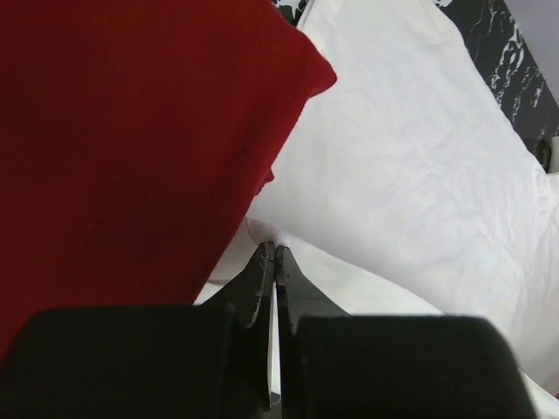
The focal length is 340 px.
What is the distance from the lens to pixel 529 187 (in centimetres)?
44.1

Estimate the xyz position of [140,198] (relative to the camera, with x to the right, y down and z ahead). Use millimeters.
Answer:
(-45, -5, 108)

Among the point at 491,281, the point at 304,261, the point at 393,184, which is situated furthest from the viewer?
the point at 491,281

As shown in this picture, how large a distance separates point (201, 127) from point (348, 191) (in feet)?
0.588

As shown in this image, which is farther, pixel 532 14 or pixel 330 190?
pixel 532 14

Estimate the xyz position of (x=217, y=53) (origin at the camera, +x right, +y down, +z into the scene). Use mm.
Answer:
(-21, -53, 113)

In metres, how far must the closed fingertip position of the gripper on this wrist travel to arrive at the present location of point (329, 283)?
0.130

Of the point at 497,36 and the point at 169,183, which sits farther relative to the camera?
the point at 497,36

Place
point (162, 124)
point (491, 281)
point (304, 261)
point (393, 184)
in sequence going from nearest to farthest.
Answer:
point (162, 124) → point (304, 261) → point (393, 184) → point (491, 281)

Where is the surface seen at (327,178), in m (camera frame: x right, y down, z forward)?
(0.036, -0.026, 0.261)

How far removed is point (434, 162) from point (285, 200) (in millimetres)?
176

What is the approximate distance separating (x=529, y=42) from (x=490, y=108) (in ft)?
0.373

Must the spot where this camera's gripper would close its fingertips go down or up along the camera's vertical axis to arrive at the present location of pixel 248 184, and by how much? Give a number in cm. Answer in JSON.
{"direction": "up", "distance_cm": 3.0}

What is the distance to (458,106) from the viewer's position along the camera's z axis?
346 millimetres

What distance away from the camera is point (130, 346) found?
0.103 feet

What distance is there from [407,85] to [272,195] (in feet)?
0.556

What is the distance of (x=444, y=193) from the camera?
0.342m

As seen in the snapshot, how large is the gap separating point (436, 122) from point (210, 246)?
287 mm

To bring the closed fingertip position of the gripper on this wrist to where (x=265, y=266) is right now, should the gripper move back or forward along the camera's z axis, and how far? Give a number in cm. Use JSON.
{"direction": "back", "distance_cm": 3.5}

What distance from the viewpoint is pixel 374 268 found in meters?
0.297

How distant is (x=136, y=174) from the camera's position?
106 mm

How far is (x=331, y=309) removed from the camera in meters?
0.081

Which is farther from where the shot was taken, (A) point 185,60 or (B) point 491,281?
(B) point 491,281

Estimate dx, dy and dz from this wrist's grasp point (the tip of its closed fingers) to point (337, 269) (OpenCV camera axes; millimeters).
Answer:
(47, 26, 123)

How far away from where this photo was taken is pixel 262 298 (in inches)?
3.45

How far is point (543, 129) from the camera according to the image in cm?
45.3

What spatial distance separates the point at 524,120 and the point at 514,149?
0.045 m
